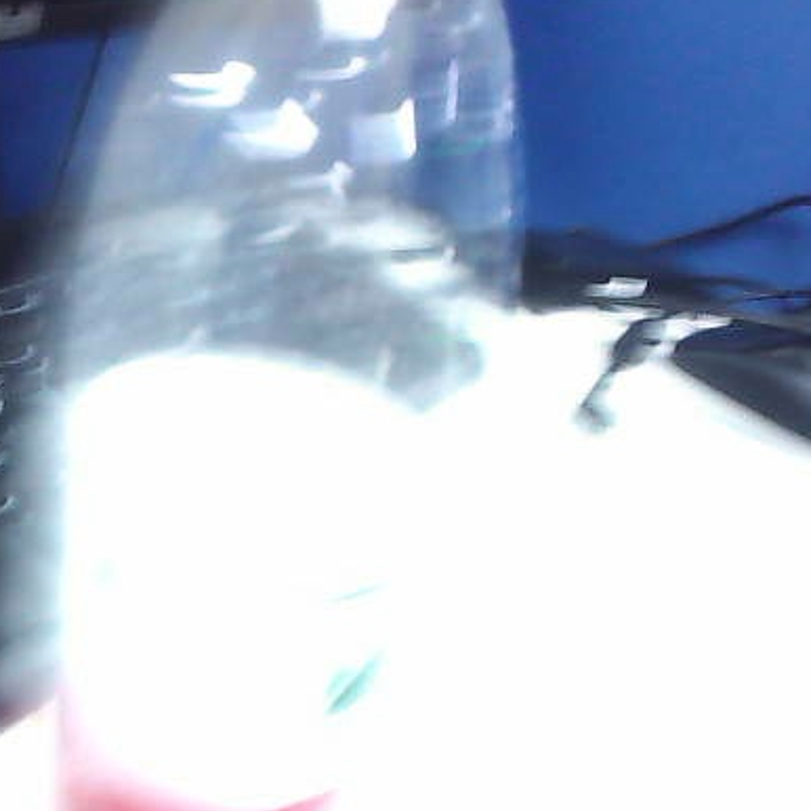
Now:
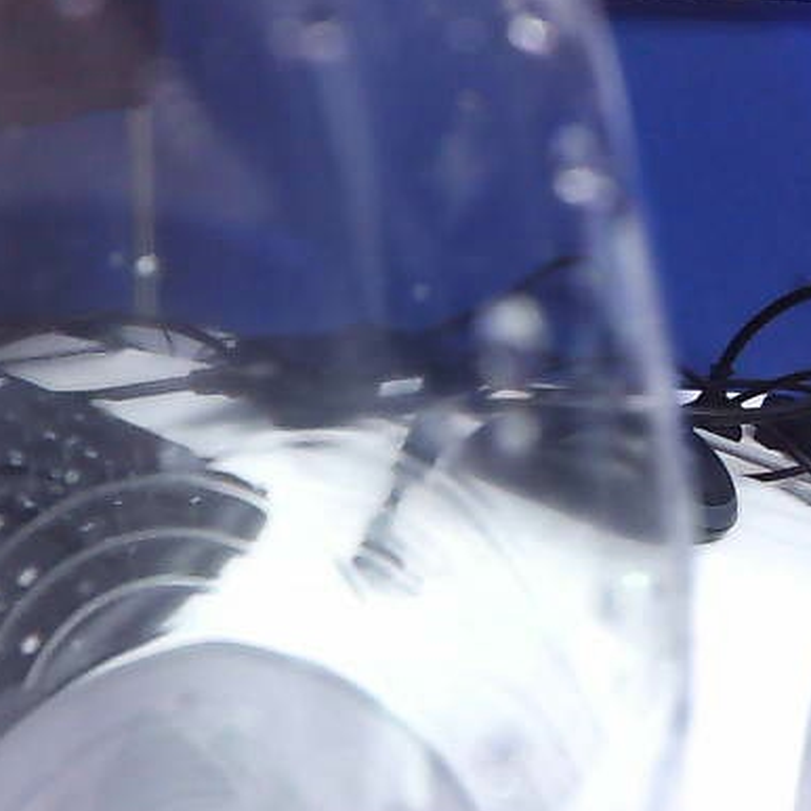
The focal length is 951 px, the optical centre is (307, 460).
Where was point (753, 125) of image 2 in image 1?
out of view
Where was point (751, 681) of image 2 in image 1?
out of view
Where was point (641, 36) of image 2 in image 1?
out of view
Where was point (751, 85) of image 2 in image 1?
out of view
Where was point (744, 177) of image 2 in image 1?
out of view
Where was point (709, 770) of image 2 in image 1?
out of view
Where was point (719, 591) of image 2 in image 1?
out of view
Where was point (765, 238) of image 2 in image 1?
out of view
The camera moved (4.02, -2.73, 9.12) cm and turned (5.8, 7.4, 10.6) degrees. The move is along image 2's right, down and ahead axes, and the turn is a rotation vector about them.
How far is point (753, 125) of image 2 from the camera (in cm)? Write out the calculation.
Match in image 1: out of view, so can't triangulate
Depth by eye ≈ 51.3 cm
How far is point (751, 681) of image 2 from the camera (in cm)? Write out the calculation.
Match in image 1: out of view, so can't triangulate
Depth by eye ≈ 29.9 cm
